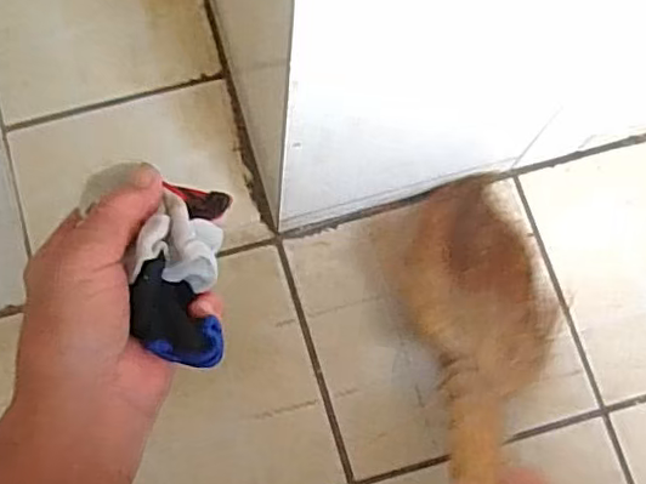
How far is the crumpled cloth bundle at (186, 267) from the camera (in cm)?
35.7
